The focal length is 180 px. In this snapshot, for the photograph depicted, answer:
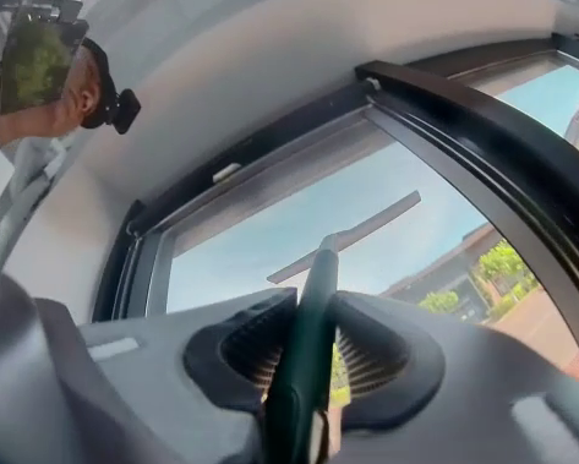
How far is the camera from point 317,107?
0.351m

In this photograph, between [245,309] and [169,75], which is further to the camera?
[169,75]

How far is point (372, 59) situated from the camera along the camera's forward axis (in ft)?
1.158

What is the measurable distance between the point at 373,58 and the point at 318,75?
0.180 metres

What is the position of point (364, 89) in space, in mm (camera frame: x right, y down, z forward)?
(163, -318, 320)

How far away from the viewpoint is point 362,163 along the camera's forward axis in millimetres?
419

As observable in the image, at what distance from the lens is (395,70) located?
0.912ft

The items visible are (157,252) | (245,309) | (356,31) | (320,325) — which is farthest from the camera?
(157,252)

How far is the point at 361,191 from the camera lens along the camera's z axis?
39.1 centimetres

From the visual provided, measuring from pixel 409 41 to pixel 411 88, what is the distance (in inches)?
13.00

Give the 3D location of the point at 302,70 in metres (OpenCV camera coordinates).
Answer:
(0.024, -0.414, 0.369)

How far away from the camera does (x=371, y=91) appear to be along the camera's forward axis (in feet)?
1.042

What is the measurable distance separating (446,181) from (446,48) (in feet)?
1.912

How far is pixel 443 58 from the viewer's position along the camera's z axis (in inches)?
12.60

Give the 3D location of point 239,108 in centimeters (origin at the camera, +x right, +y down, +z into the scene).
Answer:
(-14.4, -32.4, 42.5)

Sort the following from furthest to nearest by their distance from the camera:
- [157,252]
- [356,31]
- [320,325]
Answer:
[157,252]
[356,31]
[320,325]

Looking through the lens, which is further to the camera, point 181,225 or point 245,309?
point 181,225

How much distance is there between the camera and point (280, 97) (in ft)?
1.381

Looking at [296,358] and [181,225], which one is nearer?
[296,358]

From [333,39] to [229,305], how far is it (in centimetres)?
57.8

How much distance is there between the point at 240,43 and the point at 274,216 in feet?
1.458

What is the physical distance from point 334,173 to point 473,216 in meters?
0.330

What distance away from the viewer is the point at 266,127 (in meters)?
0.390
